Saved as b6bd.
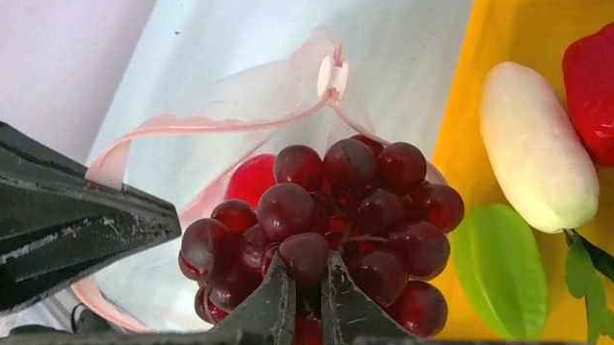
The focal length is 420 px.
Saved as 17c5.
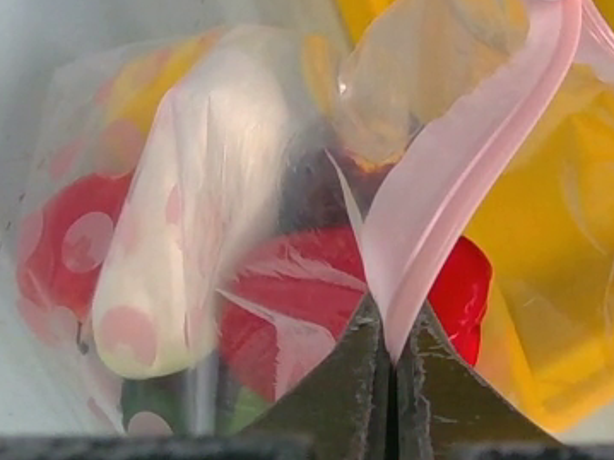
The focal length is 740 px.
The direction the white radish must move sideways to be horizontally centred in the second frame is right.
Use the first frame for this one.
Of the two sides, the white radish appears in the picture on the right.
